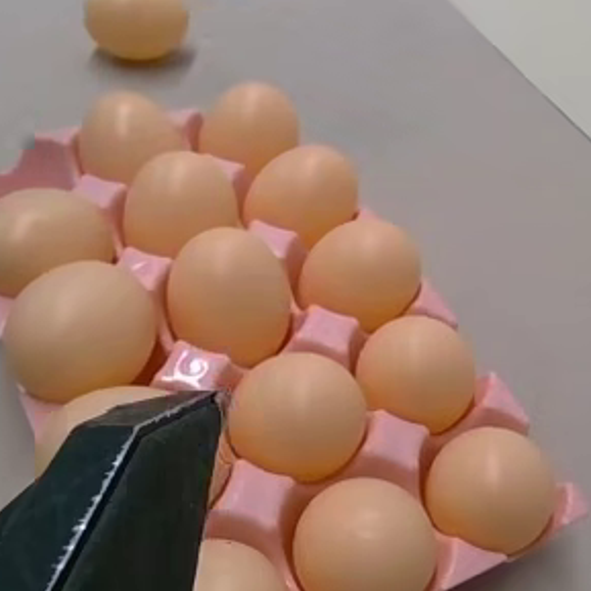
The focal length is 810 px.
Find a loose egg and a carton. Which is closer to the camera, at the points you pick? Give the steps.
Loose egg: pixel (135, 15), depth: about 38.8 cm
Carton: pixel (29, 166), depth: about 31.5 cm
Depths: 31.5 < 38.8
Closer: carton
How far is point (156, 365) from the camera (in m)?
0.260
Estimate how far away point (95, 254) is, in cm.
27.9
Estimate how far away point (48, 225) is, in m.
0.271
